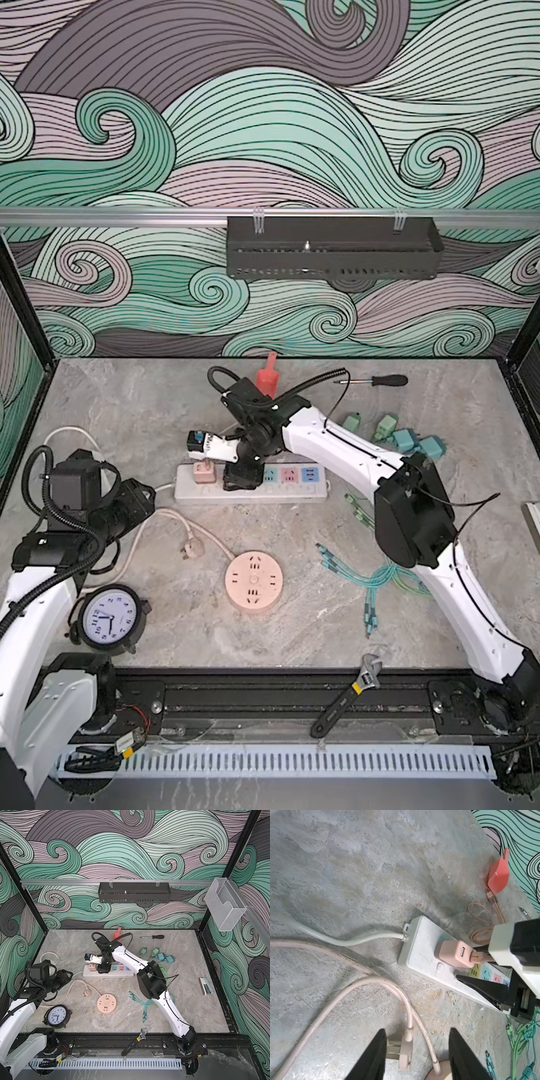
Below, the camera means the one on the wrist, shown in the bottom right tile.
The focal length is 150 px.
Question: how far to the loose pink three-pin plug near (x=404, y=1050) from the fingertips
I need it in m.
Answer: Approx. 0.118 metres

